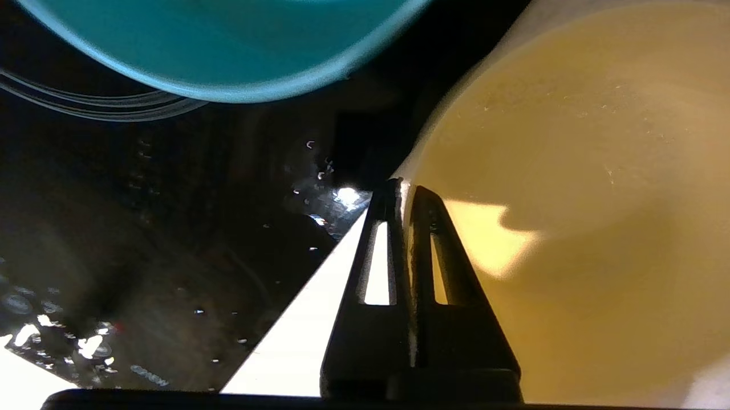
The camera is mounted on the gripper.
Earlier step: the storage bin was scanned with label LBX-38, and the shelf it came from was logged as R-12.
How far are the spot located at (143, 228) and the pale yellow bowl located at (576, 188) from each other?
18.2 cm

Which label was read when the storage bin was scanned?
LBX-38

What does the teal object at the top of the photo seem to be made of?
Probably plastic

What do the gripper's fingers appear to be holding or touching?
The rim of the yellowish bowl

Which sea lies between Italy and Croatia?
The Adriatic Sea lies between Italy and Croatia.

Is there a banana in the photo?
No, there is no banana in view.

